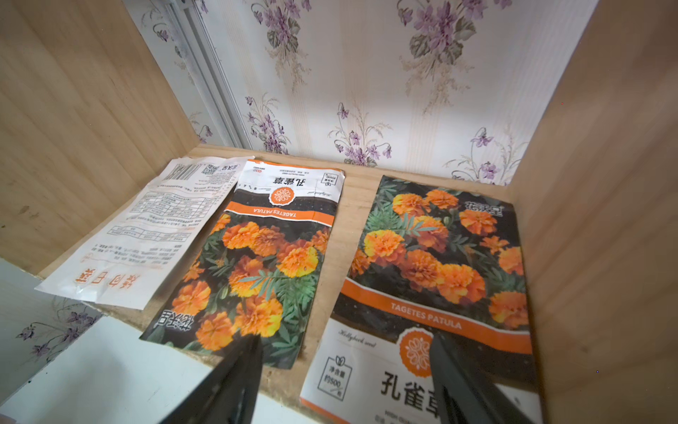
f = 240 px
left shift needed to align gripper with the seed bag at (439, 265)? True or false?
false
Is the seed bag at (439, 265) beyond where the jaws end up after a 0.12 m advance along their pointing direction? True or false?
false
